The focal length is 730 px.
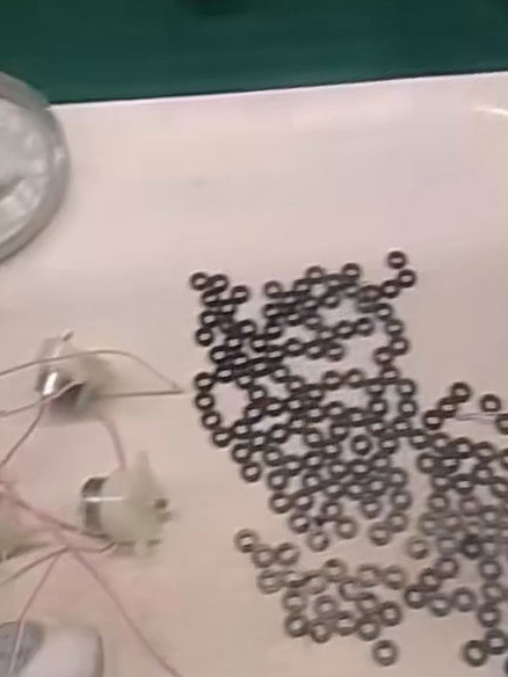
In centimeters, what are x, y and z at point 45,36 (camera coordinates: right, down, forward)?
(-25.1, -35.9, 94.7)

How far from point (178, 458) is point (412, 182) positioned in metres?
0.195

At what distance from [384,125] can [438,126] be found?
0.030 m

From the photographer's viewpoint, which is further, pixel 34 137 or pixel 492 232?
pixel 34 137

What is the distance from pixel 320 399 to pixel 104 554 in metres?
0.123

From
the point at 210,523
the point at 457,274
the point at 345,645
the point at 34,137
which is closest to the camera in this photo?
the point at 345,645

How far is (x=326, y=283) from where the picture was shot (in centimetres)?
38.0

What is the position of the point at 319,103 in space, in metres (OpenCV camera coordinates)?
(0.038, -0.130, 0.434)

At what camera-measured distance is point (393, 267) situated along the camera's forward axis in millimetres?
382

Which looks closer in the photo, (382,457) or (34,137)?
(382,457)

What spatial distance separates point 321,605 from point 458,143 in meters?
0.260

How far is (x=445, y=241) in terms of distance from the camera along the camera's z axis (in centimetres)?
38.6

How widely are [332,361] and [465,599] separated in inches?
5.05

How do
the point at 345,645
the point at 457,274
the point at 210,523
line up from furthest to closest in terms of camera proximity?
the point at 457,274
the point at 210,523
the point at 345,645

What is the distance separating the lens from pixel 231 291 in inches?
14.95

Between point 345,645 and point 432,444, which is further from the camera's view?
point 432,444

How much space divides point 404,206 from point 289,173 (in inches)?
2.58

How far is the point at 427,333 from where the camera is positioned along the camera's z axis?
0.363m

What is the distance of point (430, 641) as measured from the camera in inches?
11.41

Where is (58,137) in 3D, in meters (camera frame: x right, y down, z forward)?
(-0.108, -0.109, 0.424)

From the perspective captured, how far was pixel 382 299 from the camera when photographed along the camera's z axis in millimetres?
374

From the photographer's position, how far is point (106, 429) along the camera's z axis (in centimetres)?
34.2

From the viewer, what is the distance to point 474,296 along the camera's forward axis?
1.217ft
